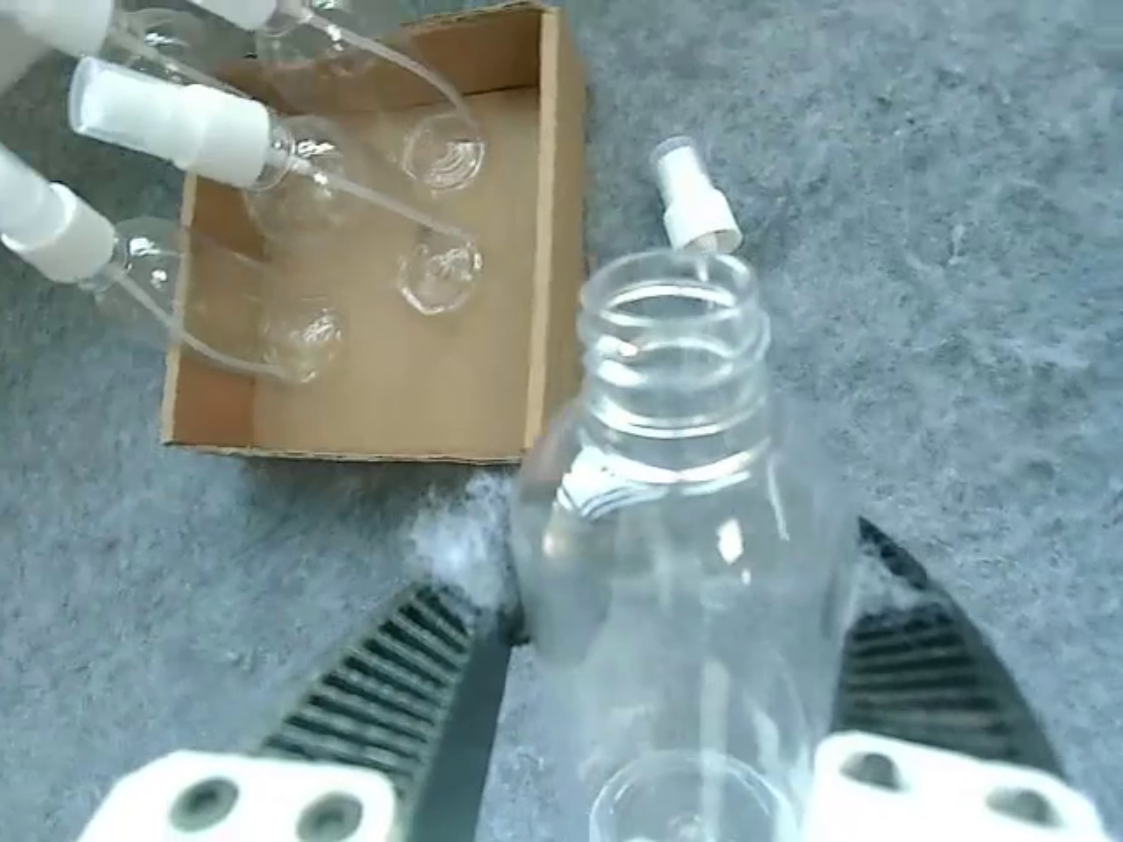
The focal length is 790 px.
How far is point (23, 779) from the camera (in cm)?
35.1
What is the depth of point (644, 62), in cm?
28.6
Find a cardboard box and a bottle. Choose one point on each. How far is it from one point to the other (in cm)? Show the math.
Cardboard box: pixel (465, 385), depth ≈ 29.6 cm
Bottle: pixel (255, 332), depth ≈ 31.3 cm
Gap across the image ≈ 8.8 cm
Depth gap = 31.3 − 29.6 = 1.7 cm
Distance = √(gap across the image² + depth gap²) = √(8.8² + 1.7²) = 9.0 cm
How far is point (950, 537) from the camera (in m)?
0.238
